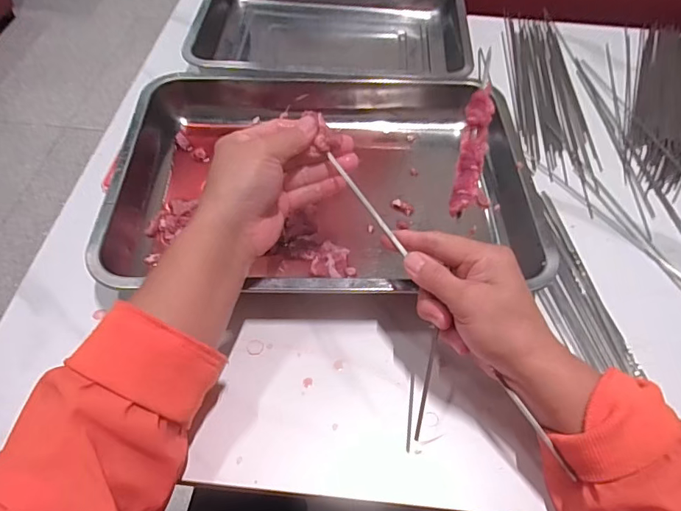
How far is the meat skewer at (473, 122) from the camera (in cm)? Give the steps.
Edges: (480, 49), (467, 208)
Physical size ~ 11.8 cm
Size in pixels = sqrt((480 - 467)**2 + (208 - 49)**2) = 160 px
Focal length ~ 450 px
Distance = focal length * physical size / size in pixels = 450 * 11.8 / 160 = 33.2 cm
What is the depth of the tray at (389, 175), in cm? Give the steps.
Edges: (86, 243), (556, 255)
Physical size ~ 47.4 cm
Size in pixels = sqrt((556 - 86)**2 + (255 - 243)**2) = 470 px
Distance = focal length * physical size / size in pixels = 450 * 47.4 / 470 = 45.4 cm
